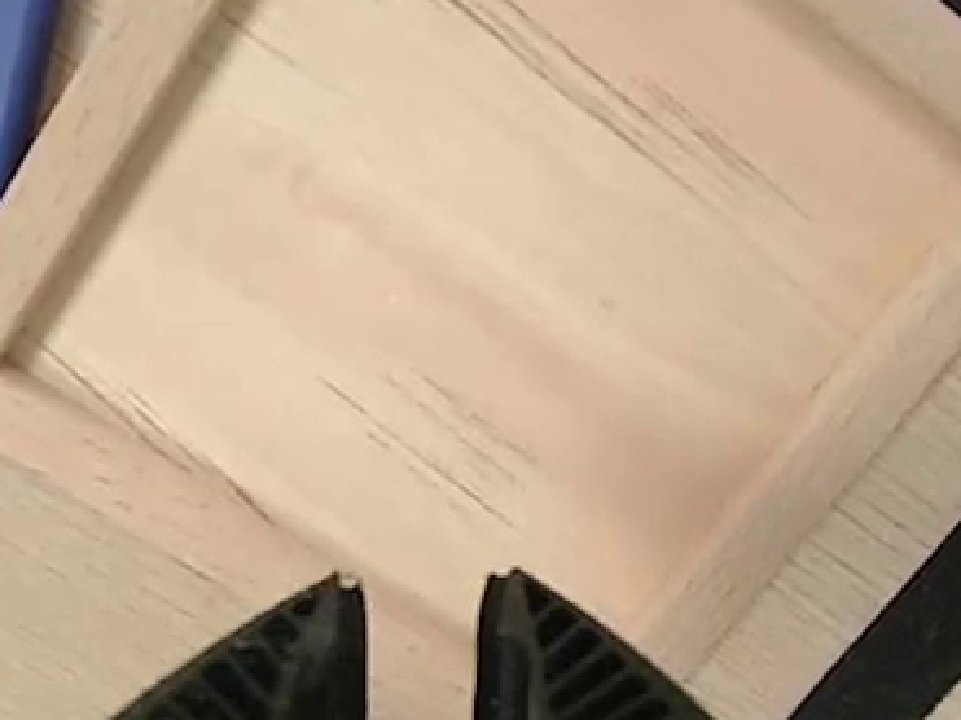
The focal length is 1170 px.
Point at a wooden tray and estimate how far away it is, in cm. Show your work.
Position in the image: (558, 211)
Opposite edges: (132, 7), (873, 448)
Apparent size = √((873 - 132)² + (448 - 7)²) = 862 px
Physical size ≈ 12.1 cm
Distance from the camera = focal length × physical size / apparent size = 1170 × 12.1 / 862 = 16.4 cm
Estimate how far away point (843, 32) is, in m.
0.159
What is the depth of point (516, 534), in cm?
18.2
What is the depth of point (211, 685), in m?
0.112
